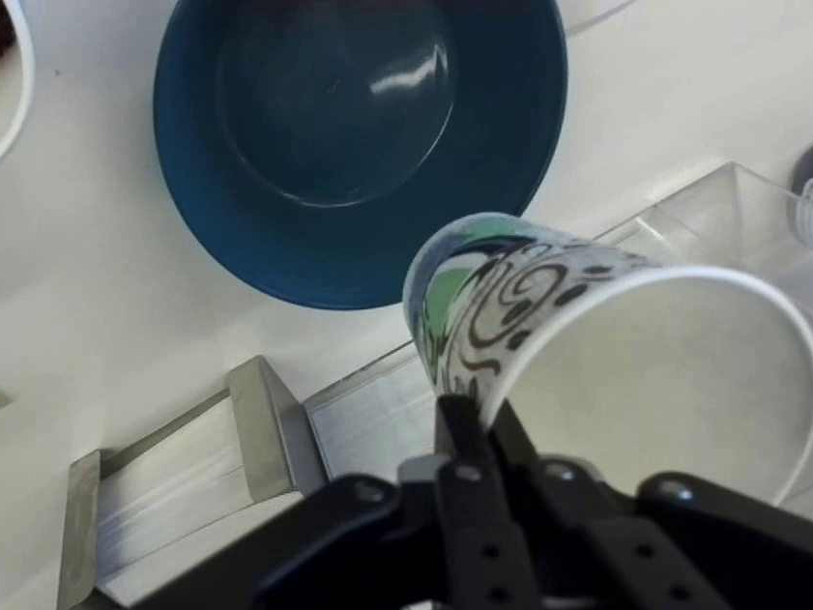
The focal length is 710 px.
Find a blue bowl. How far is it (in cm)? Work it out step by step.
Location: (360, 114)
Opposite edges: (159, 154), (551, 154)
Size in pixels = 551 − 159 = 392 px
True size ≈ 17.9 cm
Depth = focal length × true size ÷ size in pixels = 710 × 17.9 ÷ 392 = 32.4 cm
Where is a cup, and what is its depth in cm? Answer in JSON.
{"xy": [648, 361], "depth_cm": 20.2}
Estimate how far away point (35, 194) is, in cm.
34.4
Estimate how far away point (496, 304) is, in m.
0.172
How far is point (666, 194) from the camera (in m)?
0.442
